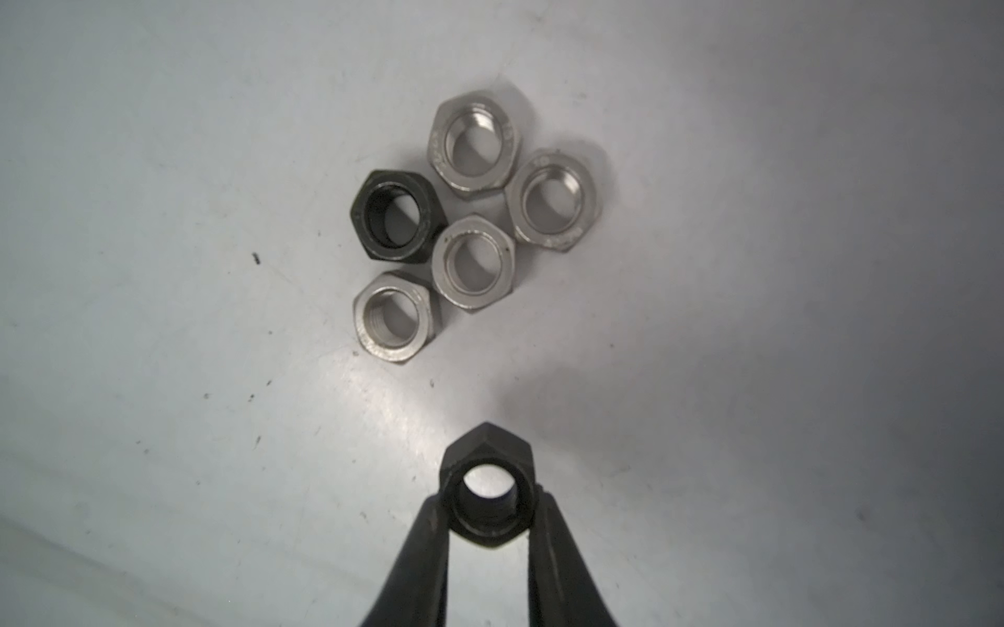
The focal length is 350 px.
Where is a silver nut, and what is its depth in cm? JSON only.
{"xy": [472, 109], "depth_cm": 9.4}
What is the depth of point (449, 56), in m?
0.098
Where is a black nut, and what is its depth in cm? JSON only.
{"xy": [388, 184], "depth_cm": 9.2}
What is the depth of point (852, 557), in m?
0.104
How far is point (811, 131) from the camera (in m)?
0.091
